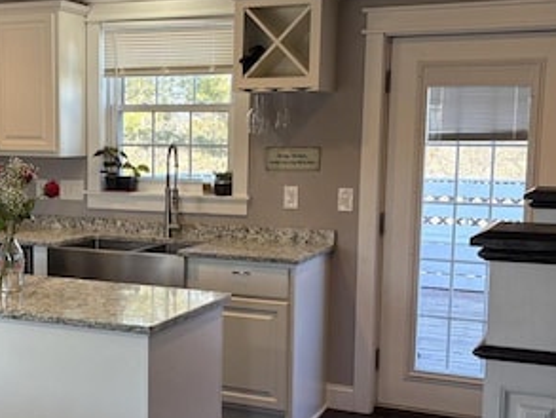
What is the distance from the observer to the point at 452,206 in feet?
15.4

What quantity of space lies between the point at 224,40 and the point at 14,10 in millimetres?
1281

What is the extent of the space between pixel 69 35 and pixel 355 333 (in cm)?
239

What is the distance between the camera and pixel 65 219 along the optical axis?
17.8 feet

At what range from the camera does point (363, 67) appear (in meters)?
4.72

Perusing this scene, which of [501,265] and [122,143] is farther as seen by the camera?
[122,143]

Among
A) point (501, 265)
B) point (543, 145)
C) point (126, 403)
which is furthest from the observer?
point (543, 145)

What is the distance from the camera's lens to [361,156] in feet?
15.6

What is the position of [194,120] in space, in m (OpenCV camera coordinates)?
(-0.50, -0.52, 5.20)

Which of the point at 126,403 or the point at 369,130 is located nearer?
the point at 126,403

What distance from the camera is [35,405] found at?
2894 millimetres

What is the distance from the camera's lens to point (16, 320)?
2861mm

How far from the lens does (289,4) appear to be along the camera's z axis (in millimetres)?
4563

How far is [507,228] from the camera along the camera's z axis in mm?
1256

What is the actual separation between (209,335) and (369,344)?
181cm

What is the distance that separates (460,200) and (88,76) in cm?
230

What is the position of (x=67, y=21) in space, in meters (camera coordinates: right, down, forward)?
(-1.24, -1.10, 5.10)

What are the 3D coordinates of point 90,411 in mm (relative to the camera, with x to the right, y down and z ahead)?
(-619, 670, 2826)

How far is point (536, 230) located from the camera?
123 centimetres

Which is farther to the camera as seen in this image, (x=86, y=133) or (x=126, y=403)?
(x=86, y=133)

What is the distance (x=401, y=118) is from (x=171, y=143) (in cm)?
138

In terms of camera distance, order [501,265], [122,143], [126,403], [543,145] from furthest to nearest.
[122,143] > [543,145] > [126,403] > [501,265]

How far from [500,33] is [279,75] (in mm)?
1086
